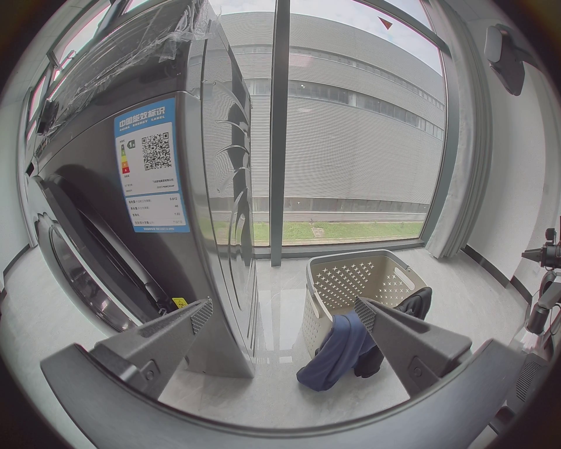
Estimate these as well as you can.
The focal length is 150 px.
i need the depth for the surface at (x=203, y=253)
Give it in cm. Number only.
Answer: 13.7
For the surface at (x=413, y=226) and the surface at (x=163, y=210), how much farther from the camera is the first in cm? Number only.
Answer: 103.9
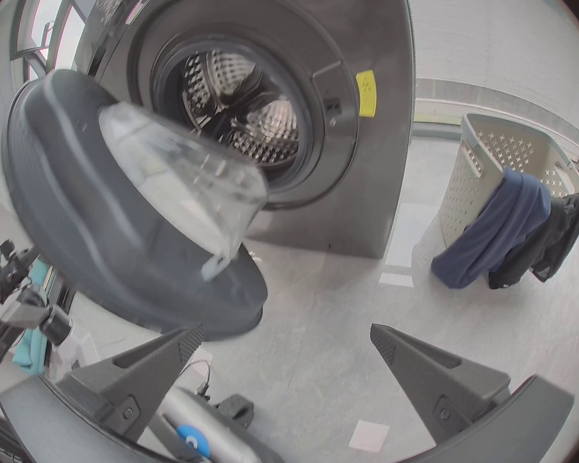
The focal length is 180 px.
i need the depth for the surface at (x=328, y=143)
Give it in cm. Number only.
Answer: 25.8
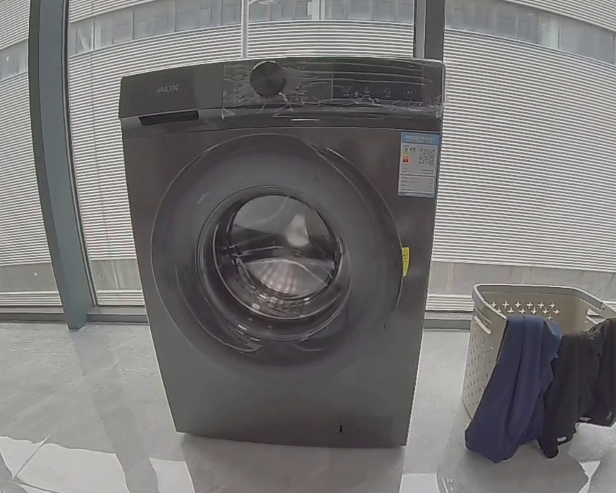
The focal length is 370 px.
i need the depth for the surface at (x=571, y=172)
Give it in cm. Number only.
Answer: 131.6
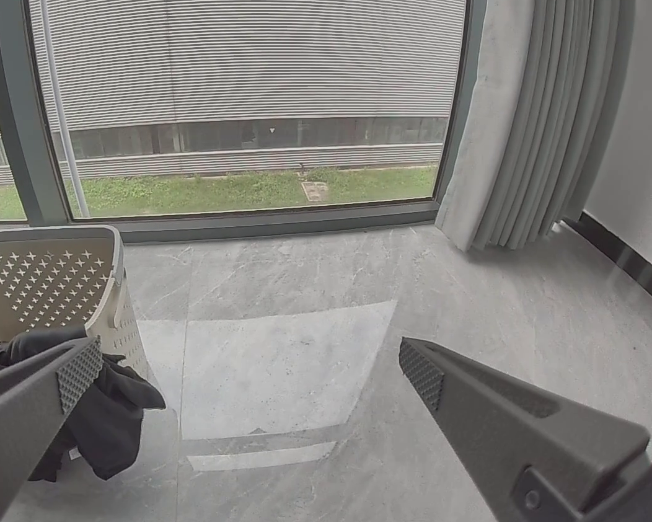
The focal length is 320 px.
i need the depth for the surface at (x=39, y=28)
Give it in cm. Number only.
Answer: 51.3
